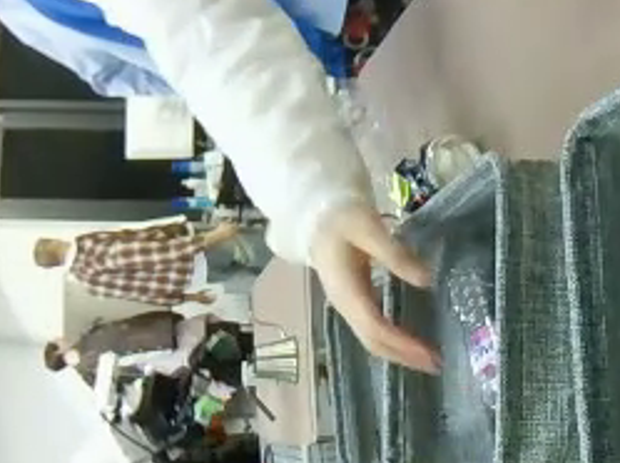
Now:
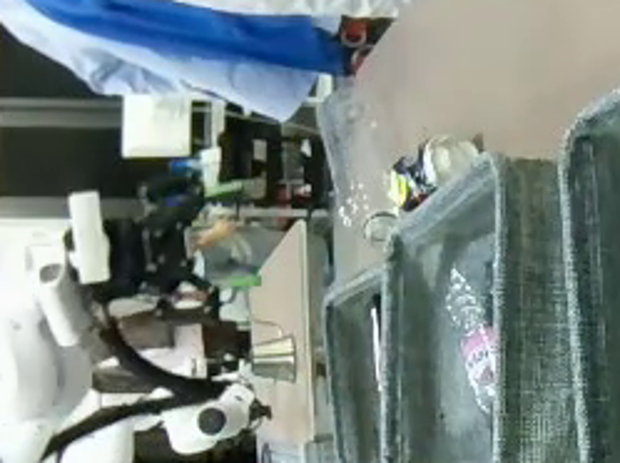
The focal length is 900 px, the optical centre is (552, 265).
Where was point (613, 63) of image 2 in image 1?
[615, 64]
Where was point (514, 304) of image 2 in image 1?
[515, 305]
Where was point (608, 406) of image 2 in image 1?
[610, 407]
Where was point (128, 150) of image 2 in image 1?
[131, 152]
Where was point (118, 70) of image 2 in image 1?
[120, 72]
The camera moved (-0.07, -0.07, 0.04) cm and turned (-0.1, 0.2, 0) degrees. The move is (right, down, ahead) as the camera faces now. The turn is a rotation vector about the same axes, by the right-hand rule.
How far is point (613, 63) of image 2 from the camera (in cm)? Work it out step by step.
Match in image 1: (615, 64)
Lens distortion: small
Corrected for the turn = (615, 64) rotated by (0.1, -0.2, 0) degrees = (612, 62)
Shift in x = 612 - 613 = -1 px, too small to triangulate
Depth by eye: about 58.7 cm
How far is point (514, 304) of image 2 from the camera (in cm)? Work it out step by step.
Match in image 1: (515, 305)
Lens distortion: small
Corrected for the turn = (515, 305) rotated by (0.1, -0.2, 0) degrees = (512, 303)
Shift in x = 512 - 514 = -2 px, too small to triangulate
Depth by eye: about 49.5 cm
